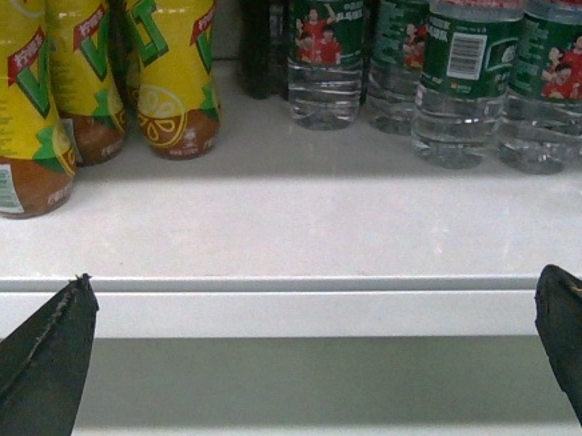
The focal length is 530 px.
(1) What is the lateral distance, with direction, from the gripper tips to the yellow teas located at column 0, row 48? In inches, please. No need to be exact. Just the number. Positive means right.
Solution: -6
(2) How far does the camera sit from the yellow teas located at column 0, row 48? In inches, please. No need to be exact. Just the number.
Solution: 12
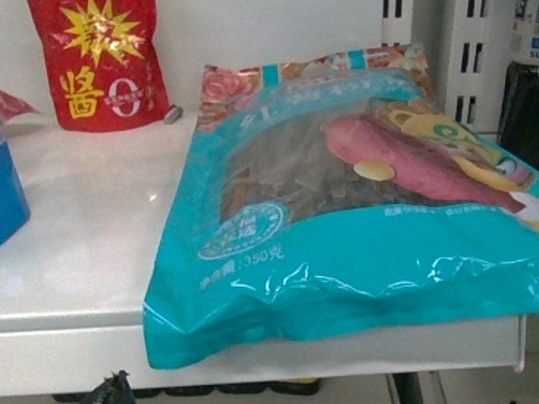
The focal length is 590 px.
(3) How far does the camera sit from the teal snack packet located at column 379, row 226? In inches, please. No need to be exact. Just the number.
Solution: 10
